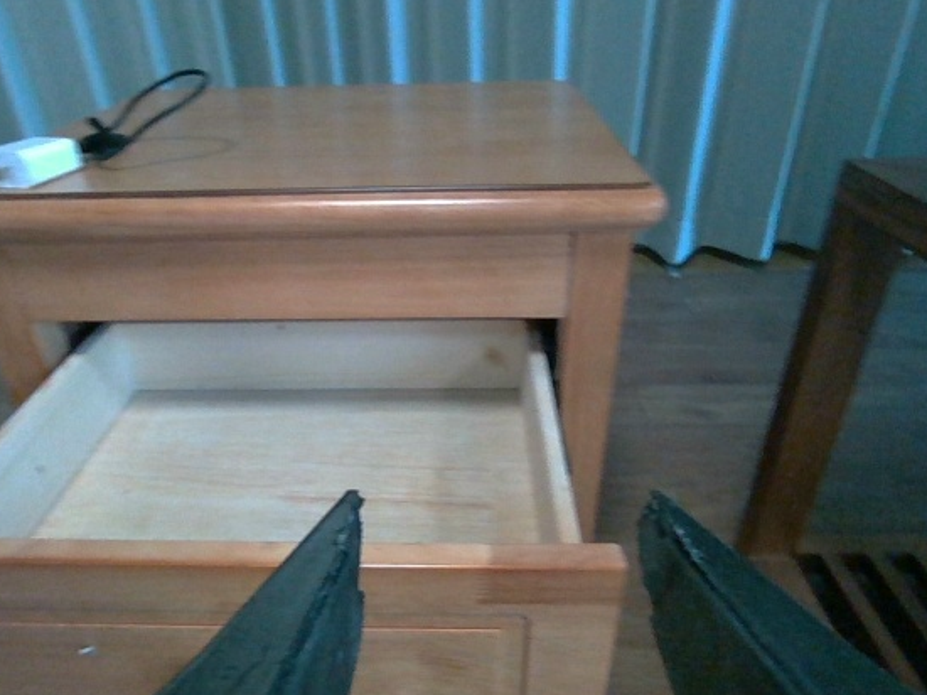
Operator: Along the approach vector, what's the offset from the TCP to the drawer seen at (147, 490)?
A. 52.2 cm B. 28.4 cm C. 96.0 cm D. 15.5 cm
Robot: B.
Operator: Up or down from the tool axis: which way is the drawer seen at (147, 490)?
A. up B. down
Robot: B.
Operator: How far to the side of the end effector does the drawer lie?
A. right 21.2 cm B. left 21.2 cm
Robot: B.
